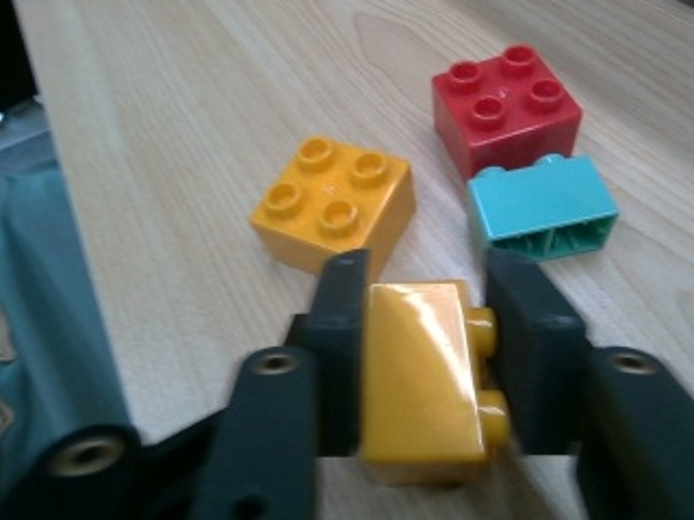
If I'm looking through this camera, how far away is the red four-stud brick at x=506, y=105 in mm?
around 123 mm
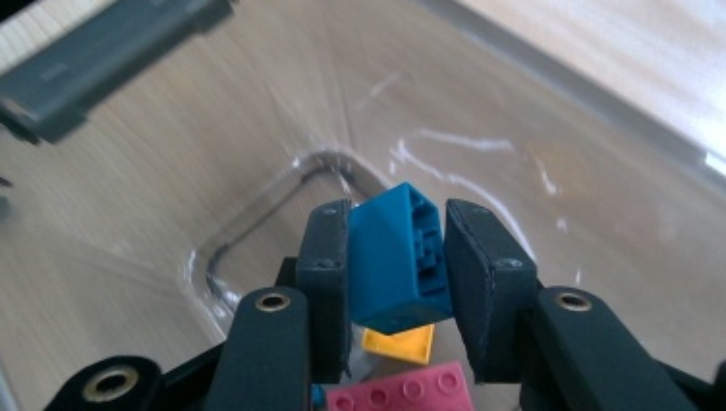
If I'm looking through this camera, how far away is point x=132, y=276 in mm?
around 247 mm
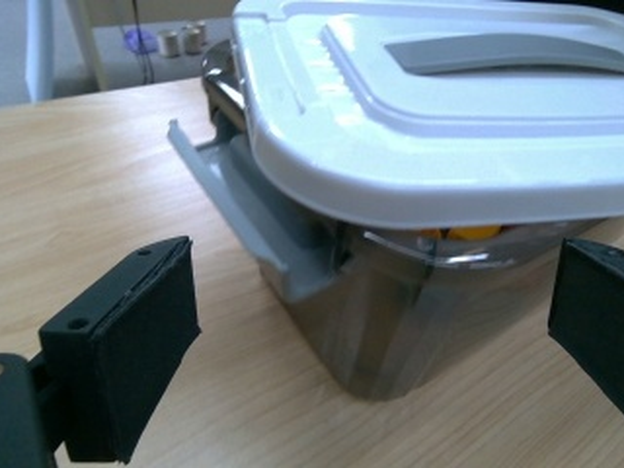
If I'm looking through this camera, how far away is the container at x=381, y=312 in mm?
around 141 mm
